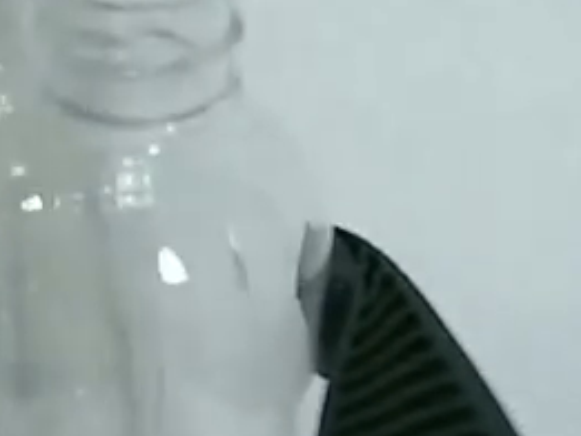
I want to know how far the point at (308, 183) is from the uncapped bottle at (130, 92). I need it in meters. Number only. 0.039
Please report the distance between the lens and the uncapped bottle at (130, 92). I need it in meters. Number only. 0.169
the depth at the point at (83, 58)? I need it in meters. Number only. 0.167
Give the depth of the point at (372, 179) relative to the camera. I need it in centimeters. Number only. 18.9
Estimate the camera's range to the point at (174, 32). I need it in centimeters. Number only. 16.6
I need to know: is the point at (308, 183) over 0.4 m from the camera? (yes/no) No
